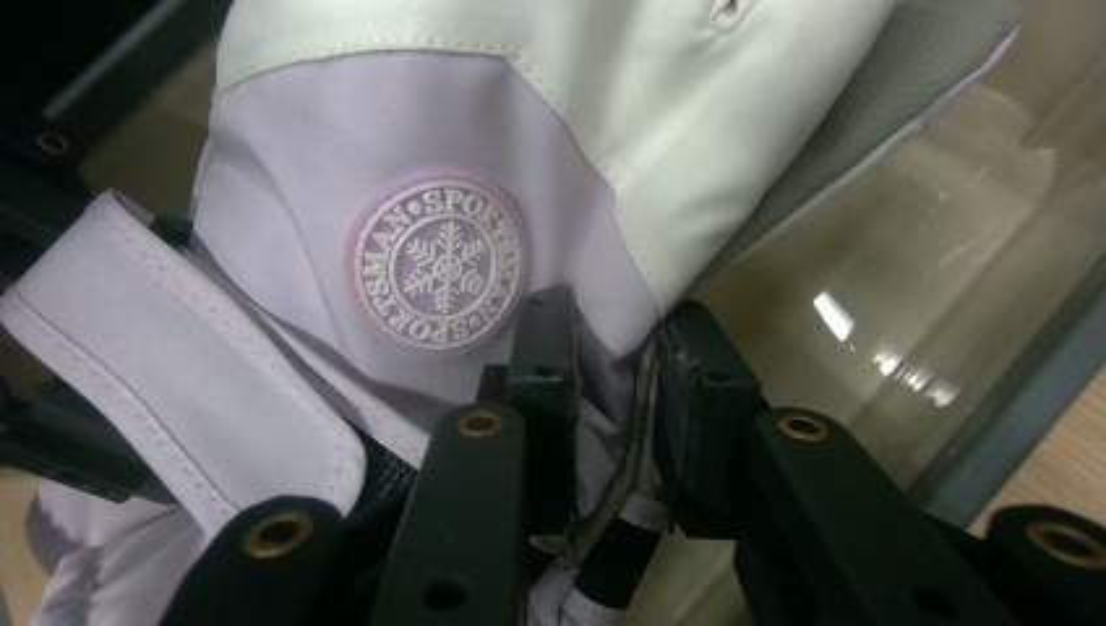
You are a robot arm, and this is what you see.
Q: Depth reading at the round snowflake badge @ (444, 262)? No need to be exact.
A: 85 mm, roughly.
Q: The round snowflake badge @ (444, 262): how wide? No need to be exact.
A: Just about 25 mm.
